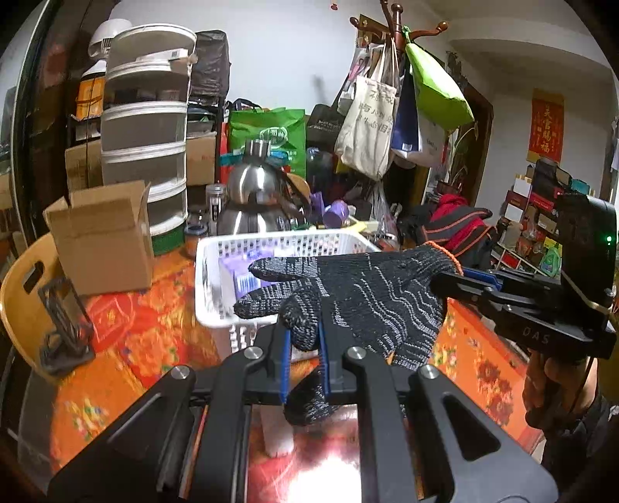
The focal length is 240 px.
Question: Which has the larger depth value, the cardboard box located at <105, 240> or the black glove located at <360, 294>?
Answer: The cardboard box sits farther back.

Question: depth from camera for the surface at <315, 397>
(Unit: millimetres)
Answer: It's about 112 mm away.

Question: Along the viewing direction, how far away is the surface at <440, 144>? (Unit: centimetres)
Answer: The camera is 83.6 cm from the surface at <440, 144>.

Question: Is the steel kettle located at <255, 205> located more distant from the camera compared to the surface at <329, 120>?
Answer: no

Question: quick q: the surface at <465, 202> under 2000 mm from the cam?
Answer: yes

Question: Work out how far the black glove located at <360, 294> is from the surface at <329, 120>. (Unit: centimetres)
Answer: I'd say 134.3 cm.

